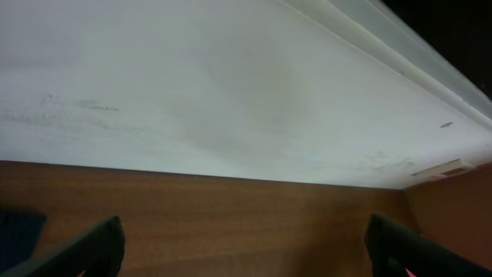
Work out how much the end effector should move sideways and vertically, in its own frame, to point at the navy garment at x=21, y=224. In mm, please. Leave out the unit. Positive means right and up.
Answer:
-275, -154
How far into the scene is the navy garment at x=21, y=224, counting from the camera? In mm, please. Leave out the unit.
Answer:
302
